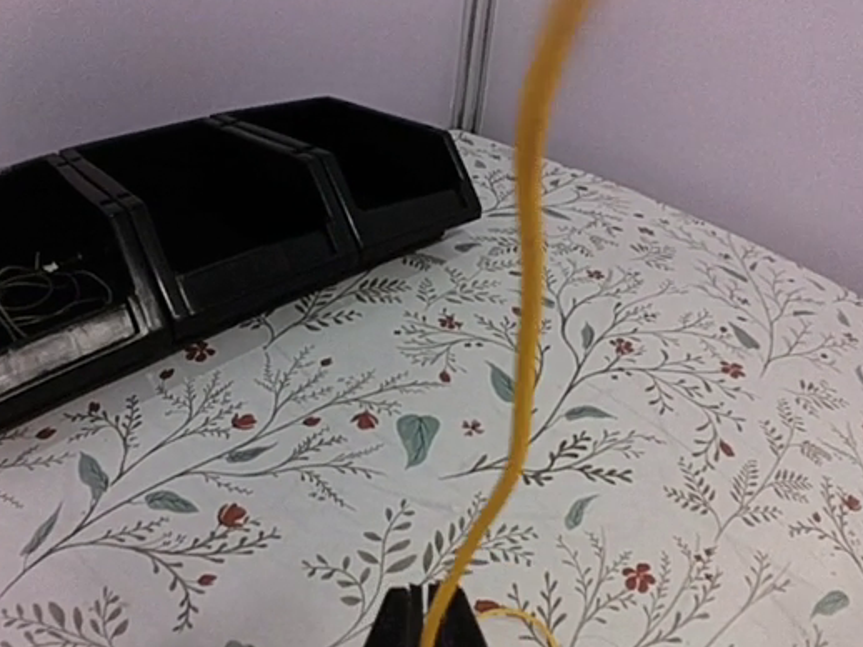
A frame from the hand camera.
Is a leftward sweep from the image centre the one that risks meeting the black tray at x=237, y=212? Yes
Is the pixel column number of the black tray at x=237, y=212 lower than that of the image's centre column? Yes
